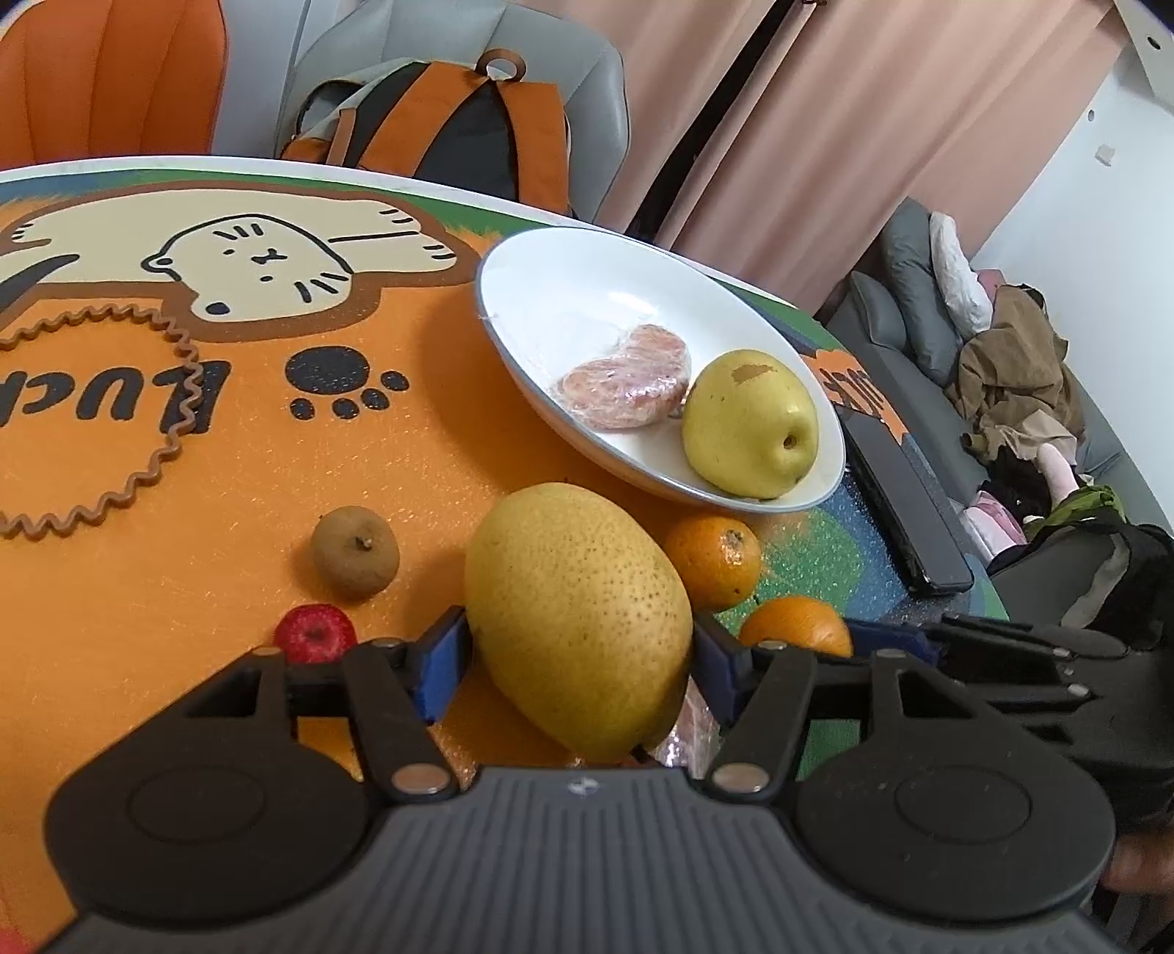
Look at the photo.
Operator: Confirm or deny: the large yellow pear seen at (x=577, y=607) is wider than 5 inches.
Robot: No
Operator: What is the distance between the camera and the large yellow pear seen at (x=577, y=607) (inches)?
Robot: 4.8 inches
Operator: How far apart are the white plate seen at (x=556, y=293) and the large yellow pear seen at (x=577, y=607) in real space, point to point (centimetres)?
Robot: 21.0 centimetres
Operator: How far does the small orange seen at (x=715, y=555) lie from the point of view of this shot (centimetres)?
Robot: 19.0 centimetres
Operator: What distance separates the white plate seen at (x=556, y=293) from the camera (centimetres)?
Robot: 28.3 centimetres
